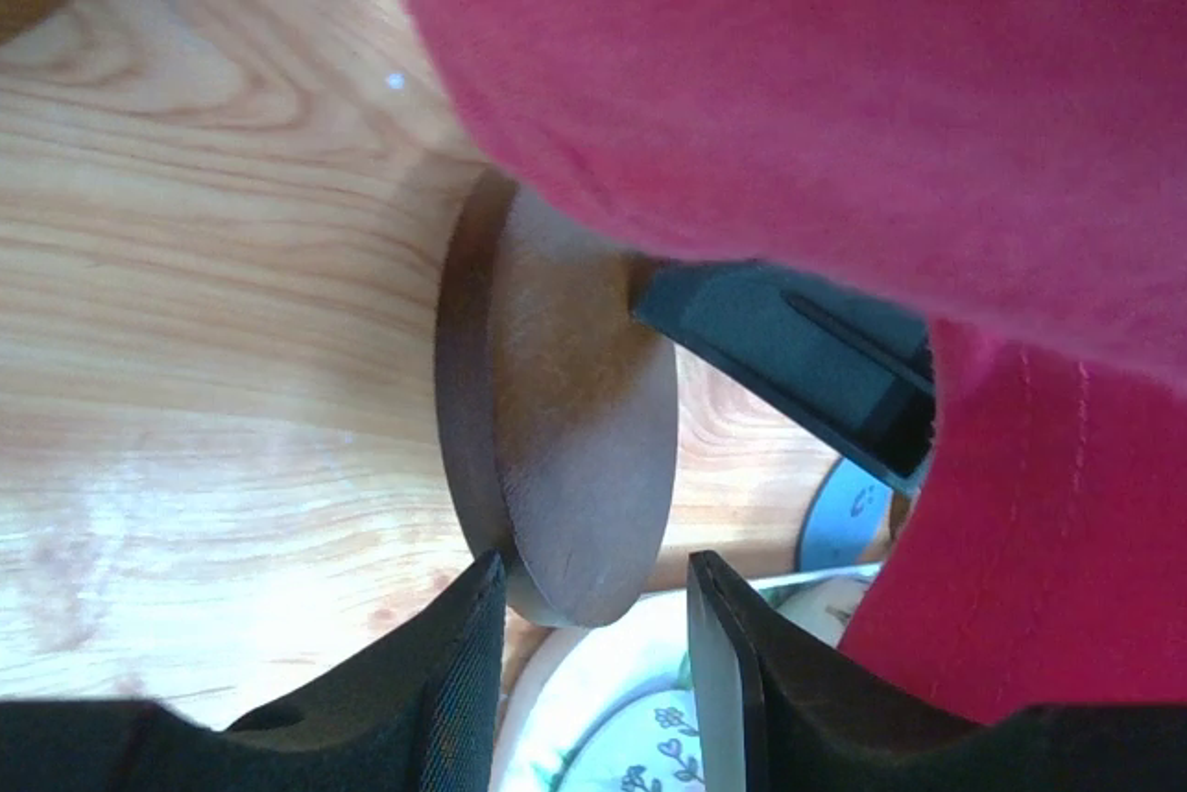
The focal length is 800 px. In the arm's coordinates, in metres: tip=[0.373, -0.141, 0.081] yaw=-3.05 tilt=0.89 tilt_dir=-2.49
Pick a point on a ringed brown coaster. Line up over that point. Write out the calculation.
Ringed brown coaster: pixel (554, 377)
Where the gripper would land: (400, 435)
Gap right in the picture ≈ 0.007 m
Gap up in the picture ≈ 0.026 m
Picture right, in the arm's axes = (cos(yaw), sin(yaw)) = (cos(-3.05), sin(-3.05)) = (-0.996, -0.091)
Picture up, in the arm's axes = (-sin(yaw), cos(yaw)) = (0.091, -0.996)
Move = gap right · picture right + gap up · picture up = 0.007 · (-0.996, -0.091) + 0.026 · (0.091, -0.996) = (-0.005, -0.027) m
Target = tip + move = (0.373, -0.141) + (-0.005, -0.027) = (0.368, -0.168) m
Length of the move = √((-0.005)² + (-0.027)²) = 0.027 m
Lined up already (within 0.02 m)? 0.027 ≥ 0.02, so no
